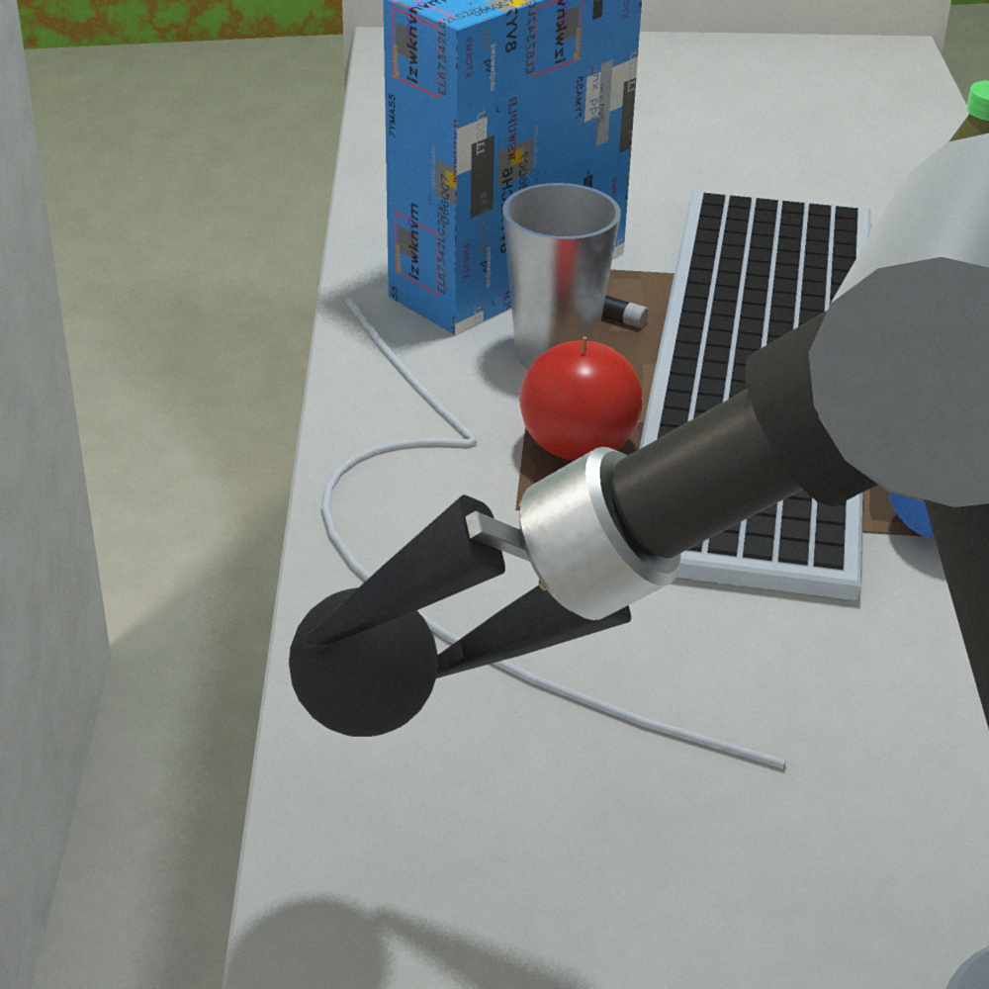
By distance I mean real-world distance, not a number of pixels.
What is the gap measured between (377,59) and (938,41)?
49.7 centimetres

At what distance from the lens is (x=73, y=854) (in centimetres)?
181.5

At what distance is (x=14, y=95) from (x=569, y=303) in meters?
0.710

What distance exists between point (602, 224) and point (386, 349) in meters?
0.159

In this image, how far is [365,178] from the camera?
1.350 m

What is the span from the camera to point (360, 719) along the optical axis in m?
0.733

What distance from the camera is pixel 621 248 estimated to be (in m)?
1.261

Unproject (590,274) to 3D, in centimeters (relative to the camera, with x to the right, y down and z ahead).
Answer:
(5.8, -13.3, 109.0)

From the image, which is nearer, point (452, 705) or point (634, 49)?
point (452, 705)

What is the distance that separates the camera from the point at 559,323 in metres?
1.109

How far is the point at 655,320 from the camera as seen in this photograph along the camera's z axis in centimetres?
119.2

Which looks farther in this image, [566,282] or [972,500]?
[566,282]

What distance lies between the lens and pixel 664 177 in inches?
53.61

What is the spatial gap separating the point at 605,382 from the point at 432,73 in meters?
0.222

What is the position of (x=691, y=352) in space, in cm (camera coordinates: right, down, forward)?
(12.4, -8.9, 113.2)

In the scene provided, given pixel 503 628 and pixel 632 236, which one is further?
pixel 632 236

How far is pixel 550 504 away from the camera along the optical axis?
677mm
